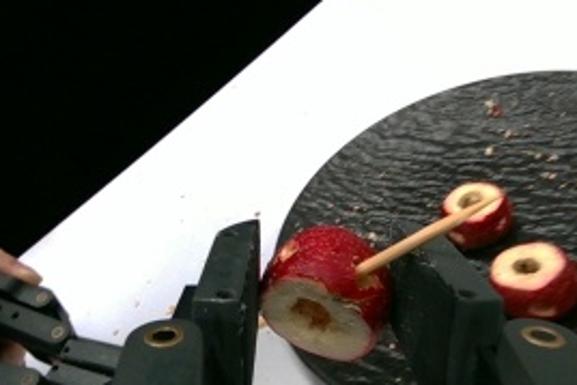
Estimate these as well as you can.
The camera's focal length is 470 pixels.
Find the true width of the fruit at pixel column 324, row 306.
0.026 m

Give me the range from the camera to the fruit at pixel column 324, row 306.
0.092 m

